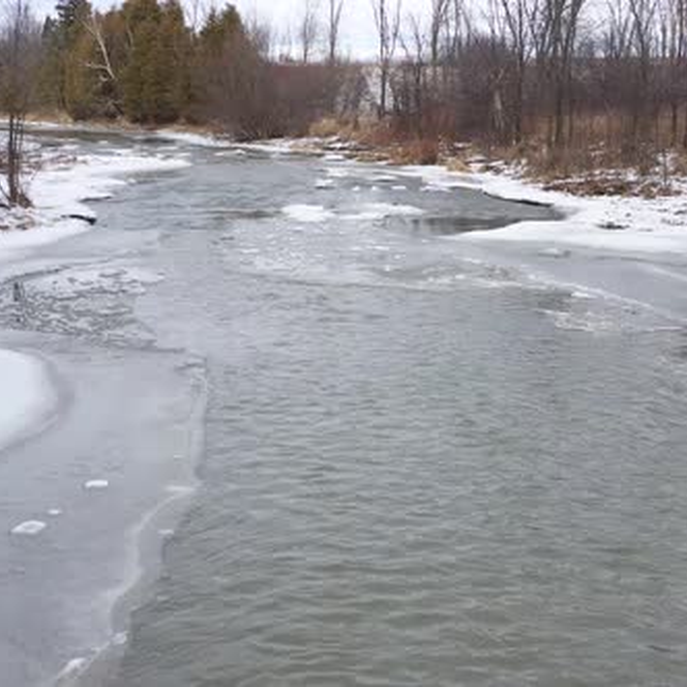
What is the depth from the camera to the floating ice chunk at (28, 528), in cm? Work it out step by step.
Edges: (10, 531), (47, 524)
Actual size parallel to the image plane ≈ 23.1 cm
Size in pixels = √((47 − 10)² + (531 − 524)²) = 38 px
Focal length ≈ 1030 px
Depth = focal length × actual size / size in pixels = 1030 × 23.1 / 38 = 626.1 cm
